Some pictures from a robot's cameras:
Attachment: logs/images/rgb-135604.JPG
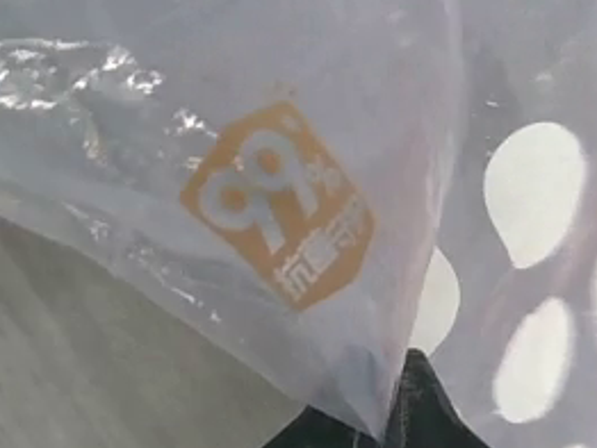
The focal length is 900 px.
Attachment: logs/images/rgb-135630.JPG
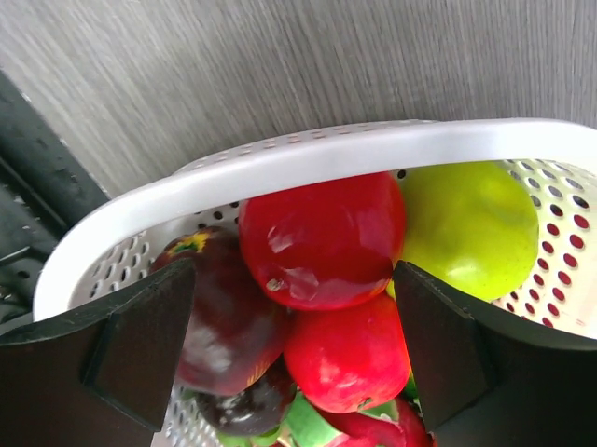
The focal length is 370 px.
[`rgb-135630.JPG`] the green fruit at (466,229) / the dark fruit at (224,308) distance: 11.0 centimeters
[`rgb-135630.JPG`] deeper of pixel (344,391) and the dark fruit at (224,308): pixel (344,391)
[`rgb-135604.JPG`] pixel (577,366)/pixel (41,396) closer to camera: pixel (41,396)
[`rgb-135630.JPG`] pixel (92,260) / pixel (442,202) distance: 13.6 centimeters
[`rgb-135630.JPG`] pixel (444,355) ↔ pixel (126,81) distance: 17.0 centimeters
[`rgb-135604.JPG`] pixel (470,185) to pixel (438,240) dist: 1.7 centimeters
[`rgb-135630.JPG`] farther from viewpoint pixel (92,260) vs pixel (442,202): pixel (442,202)
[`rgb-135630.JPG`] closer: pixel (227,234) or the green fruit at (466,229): the green fruit at (466,229)
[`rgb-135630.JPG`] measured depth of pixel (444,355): 9.8 centimeters
